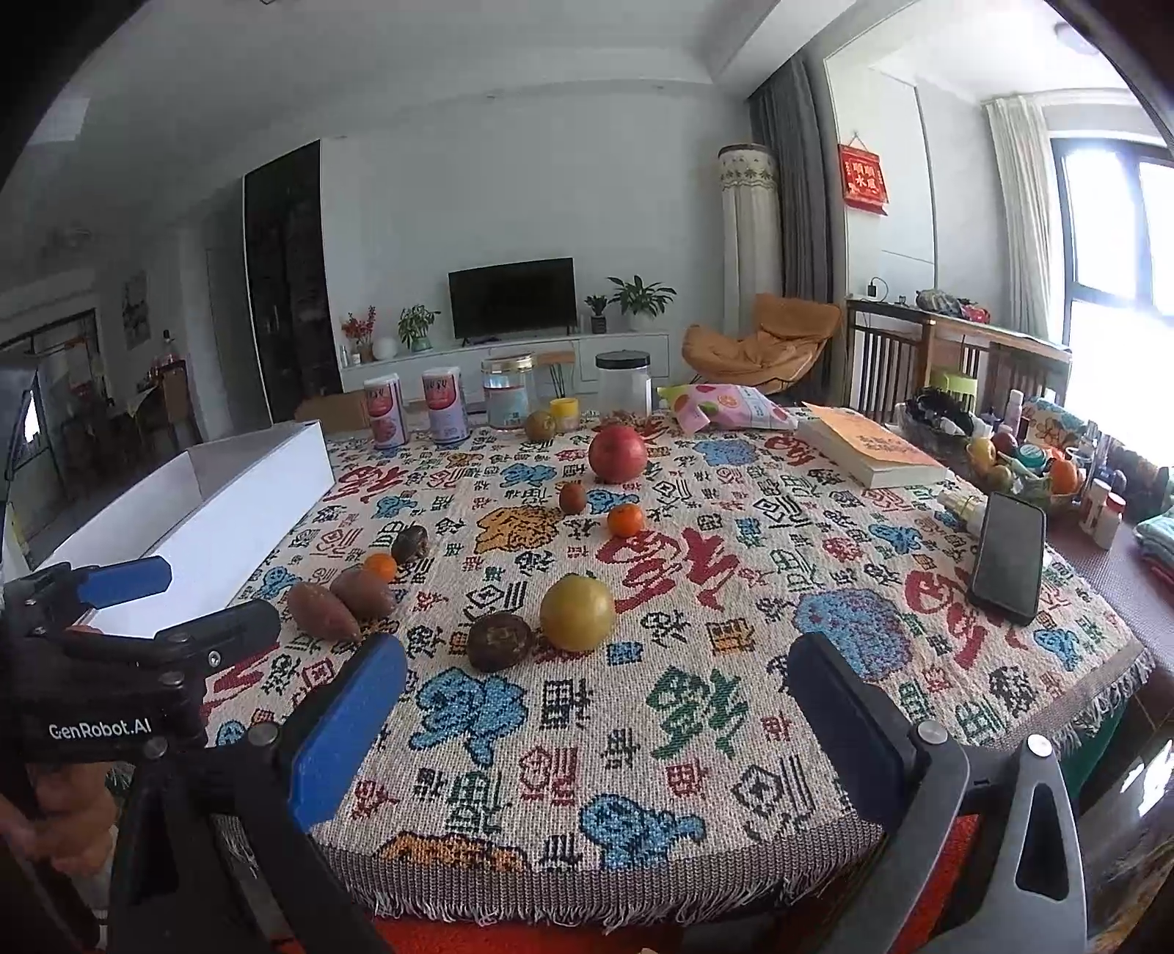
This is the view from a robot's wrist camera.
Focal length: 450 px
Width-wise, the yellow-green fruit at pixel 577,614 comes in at 1.9 in.
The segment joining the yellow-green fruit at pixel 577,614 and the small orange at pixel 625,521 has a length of 6.0 in.
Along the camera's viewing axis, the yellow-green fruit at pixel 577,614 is 11.0 in out.
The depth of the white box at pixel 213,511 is 13.0 in.
